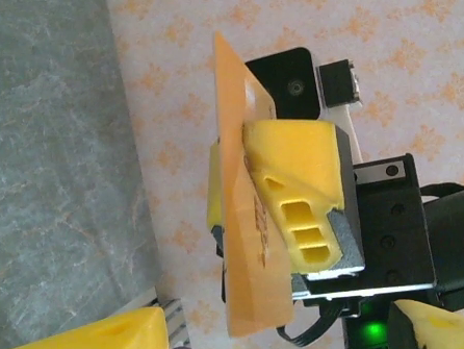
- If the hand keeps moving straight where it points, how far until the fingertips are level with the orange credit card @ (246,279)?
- 18 mm
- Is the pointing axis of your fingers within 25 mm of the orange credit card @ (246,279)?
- Yes
